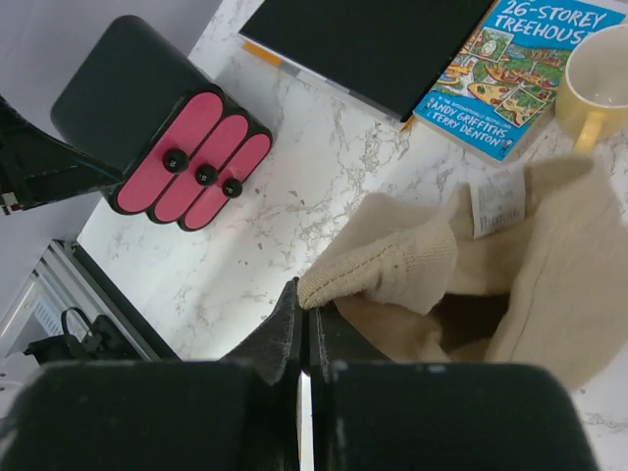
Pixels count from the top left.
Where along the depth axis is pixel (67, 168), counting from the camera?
About 33.0 cm.
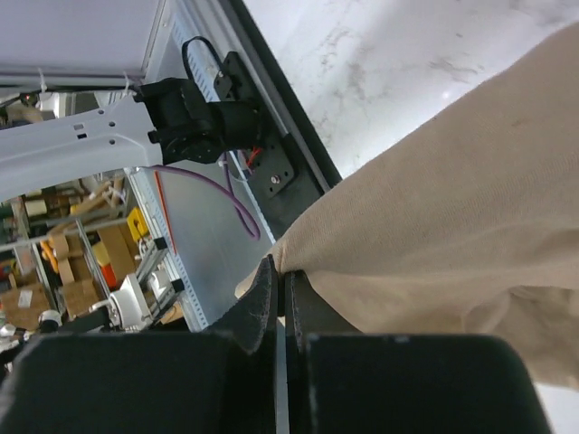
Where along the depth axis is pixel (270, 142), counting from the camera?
About 45.1 cm.
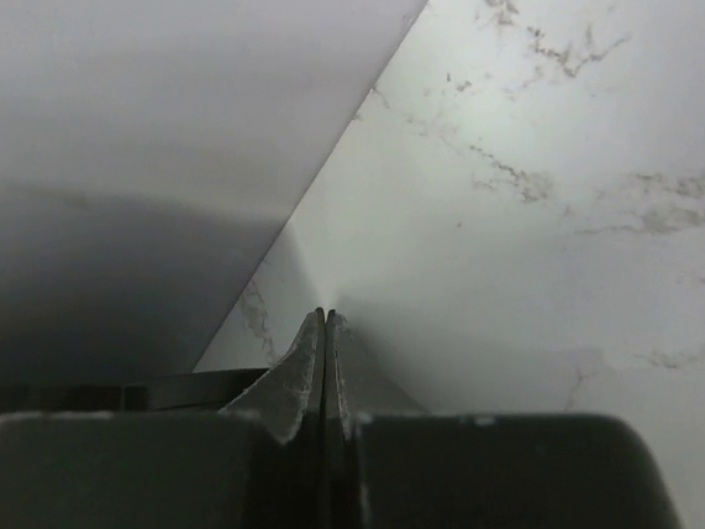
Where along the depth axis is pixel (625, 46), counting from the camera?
About 9.1 cm.
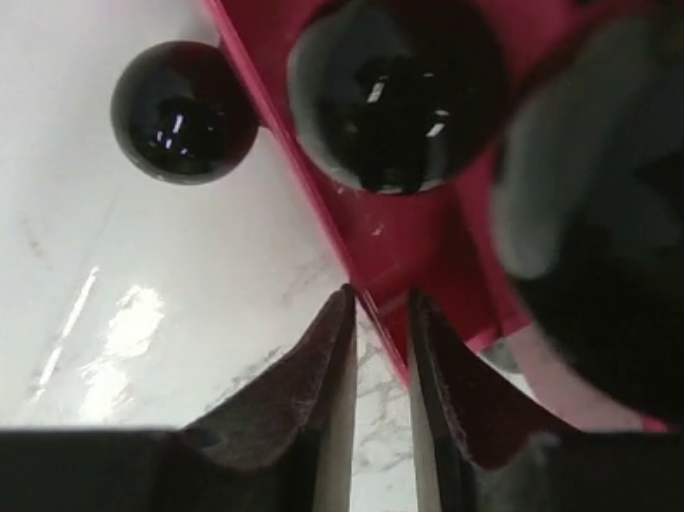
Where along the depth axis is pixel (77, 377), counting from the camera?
About 19.6 cm.
